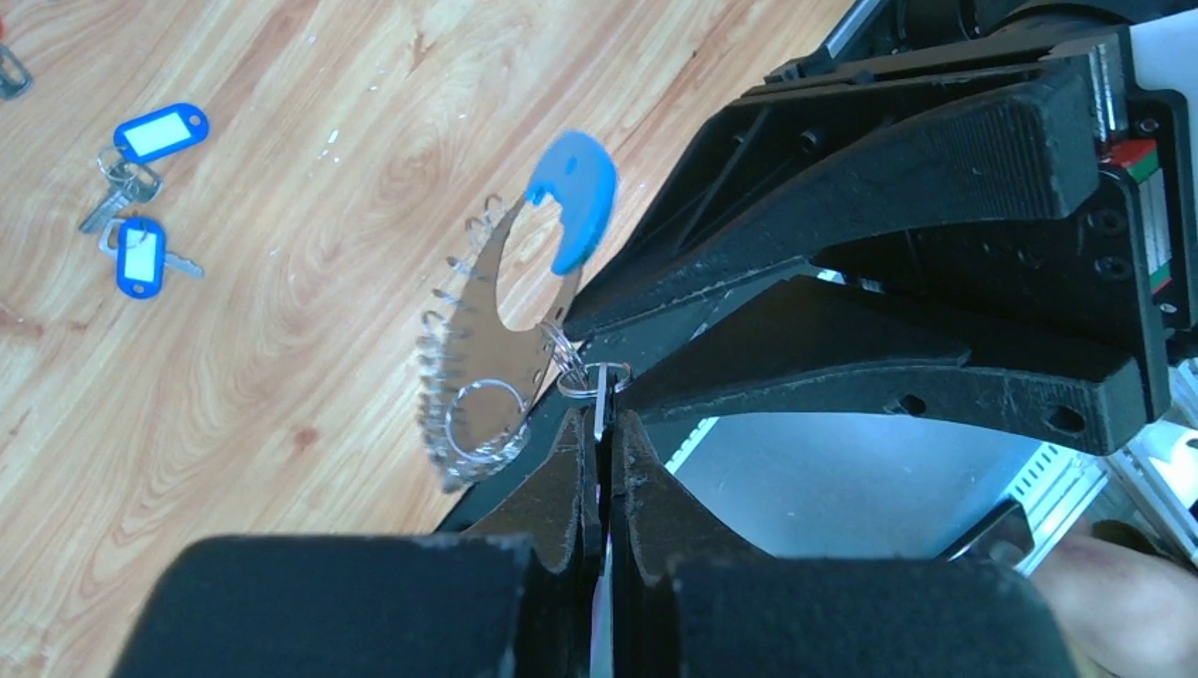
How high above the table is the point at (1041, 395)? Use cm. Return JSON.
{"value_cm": 33.5}
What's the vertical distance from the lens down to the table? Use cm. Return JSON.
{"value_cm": 42.1}
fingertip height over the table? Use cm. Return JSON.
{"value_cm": 28.9}
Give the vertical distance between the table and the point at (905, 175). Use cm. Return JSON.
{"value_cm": 32.7}
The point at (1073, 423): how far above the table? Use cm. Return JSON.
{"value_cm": 34.0}
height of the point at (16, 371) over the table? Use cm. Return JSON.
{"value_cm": 0.0}
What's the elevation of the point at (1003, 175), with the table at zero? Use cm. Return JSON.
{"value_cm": 34.2}
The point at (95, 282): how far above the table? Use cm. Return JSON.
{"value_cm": 0.0}
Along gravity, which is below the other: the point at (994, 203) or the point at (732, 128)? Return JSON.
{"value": "point at (732, 128)"}
